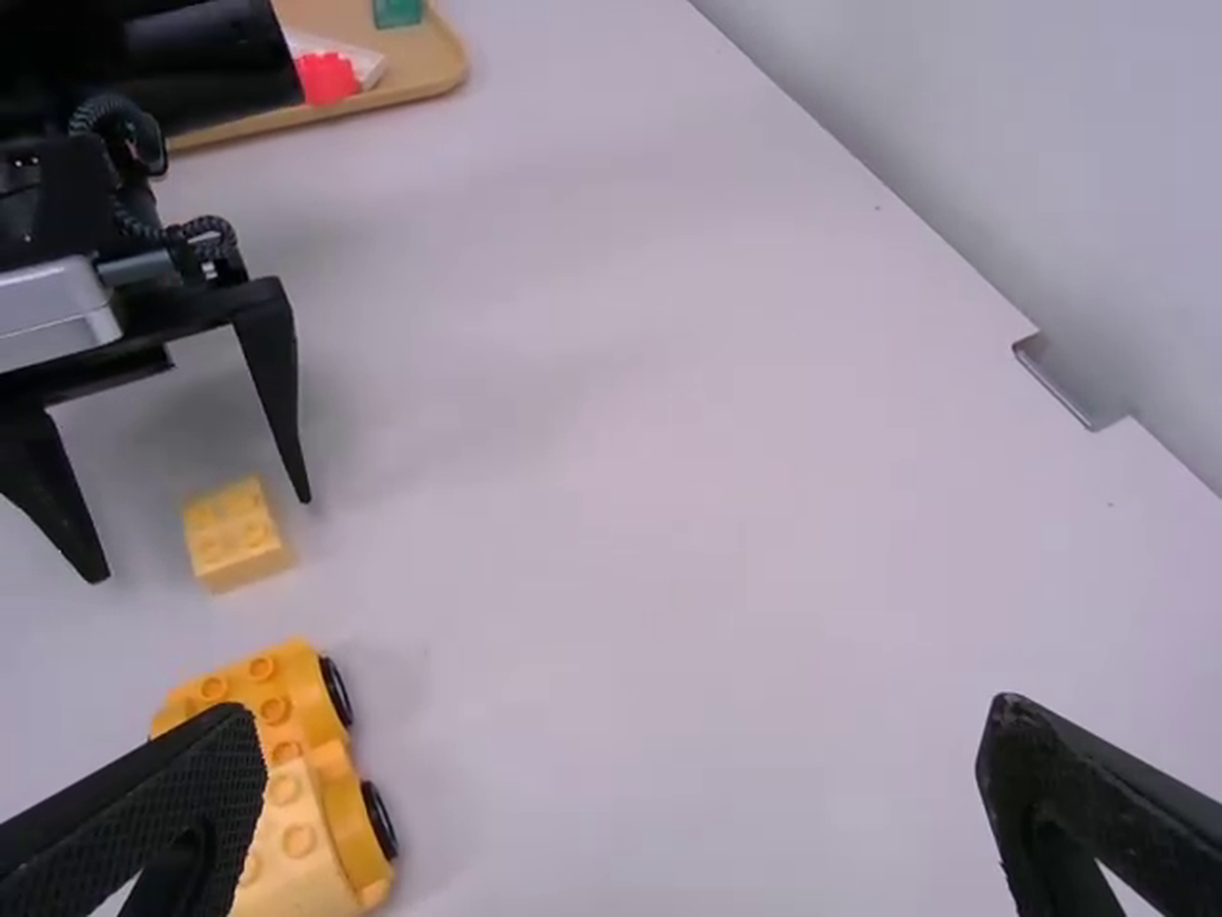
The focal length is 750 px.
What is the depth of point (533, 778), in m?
0.274
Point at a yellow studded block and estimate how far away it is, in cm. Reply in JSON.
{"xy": [235, 545], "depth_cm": 29.0}
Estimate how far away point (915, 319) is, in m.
0.425
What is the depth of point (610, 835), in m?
0.267
